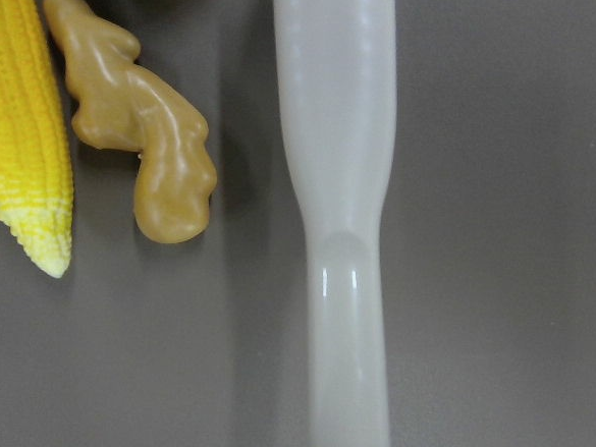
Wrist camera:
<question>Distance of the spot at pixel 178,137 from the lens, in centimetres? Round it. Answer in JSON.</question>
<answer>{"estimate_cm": 23}</answer>
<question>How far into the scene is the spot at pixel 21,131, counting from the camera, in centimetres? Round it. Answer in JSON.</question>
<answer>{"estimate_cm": 21}</answer>
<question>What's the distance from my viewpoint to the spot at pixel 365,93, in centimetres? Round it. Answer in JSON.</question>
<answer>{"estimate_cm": 14}</answer>
